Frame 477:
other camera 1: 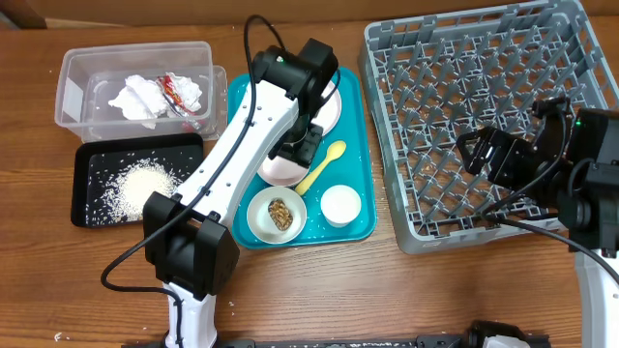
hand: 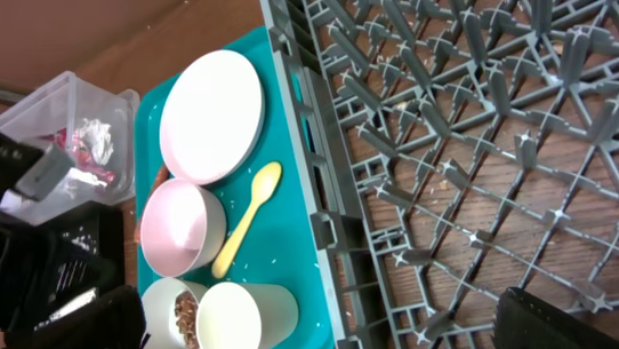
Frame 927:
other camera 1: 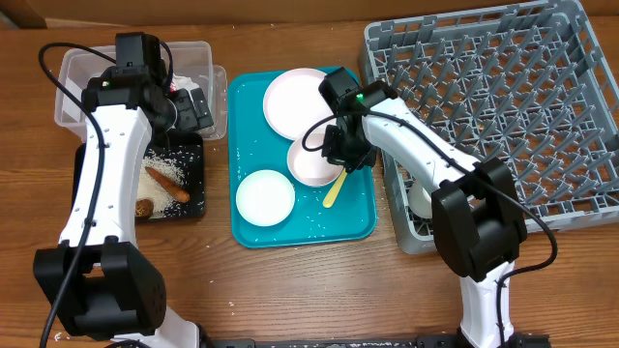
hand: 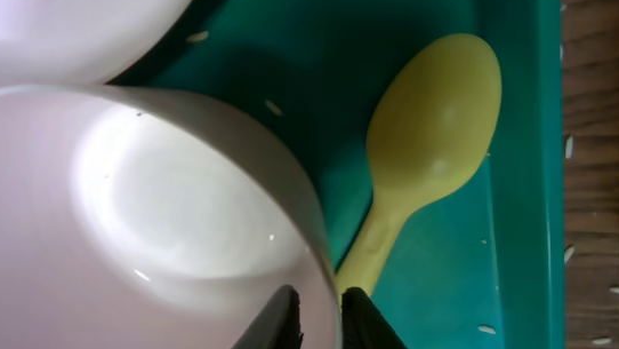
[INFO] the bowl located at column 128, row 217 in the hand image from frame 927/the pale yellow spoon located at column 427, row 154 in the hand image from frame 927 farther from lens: bowl
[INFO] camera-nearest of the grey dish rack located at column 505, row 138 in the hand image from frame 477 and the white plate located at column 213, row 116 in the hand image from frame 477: grey dish rack
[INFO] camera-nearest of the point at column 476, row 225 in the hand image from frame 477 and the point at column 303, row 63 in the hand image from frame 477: point at column 476, row 225 in the hand image from frame 477
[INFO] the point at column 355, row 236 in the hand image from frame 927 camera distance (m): 0.131
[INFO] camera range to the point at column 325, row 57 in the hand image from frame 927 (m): 0.107
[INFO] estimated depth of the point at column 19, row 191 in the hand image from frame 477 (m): 0.270
